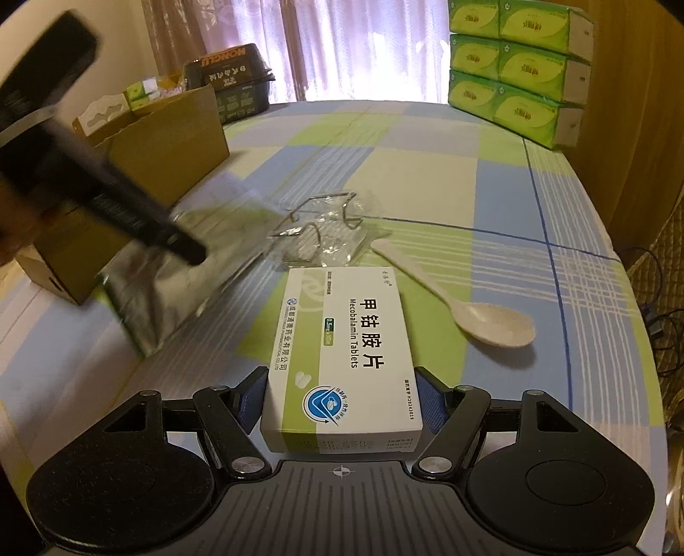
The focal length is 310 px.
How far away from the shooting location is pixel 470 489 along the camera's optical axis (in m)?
0.048

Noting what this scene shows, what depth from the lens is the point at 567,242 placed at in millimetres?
251

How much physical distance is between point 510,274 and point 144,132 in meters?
0.421

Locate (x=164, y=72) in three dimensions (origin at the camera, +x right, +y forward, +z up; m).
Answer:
(-1.097, 1.394, 1.378)

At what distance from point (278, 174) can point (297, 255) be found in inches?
7.37

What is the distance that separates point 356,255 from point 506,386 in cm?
15.6

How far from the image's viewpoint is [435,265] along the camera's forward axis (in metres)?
0.249

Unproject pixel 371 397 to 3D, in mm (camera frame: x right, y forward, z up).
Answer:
(12, 117, -39)

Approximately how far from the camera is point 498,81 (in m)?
0.409

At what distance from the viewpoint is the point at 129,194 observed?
0.423ft

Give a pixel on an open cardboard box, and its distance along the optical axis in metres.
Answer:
[162, 150], 0.333 metres

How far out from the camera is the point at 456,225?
11.08 inches

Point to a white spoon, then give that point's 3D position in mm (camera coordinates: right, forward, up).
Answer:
(491, 325), at (94, 184, -19)

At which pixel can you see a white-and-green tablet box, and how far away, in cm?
[346, 338], 13.9 cm

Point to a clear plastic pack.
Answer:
(325, 231)

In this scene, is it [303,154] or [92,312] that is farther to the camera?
[303,154]

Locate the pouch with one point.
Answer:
(162,300)

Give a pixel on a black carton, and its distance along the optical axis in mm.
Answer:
(235, 86), 548 mm

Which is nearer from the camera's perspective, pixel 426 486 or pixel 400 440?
pixel 426 486

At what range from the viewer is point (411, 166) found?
1.218ft

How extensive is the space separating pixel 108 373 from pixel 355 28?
158.6 cm

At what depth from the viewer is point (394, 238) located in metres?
0.276

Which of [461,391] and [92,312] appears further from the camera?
[92,312]
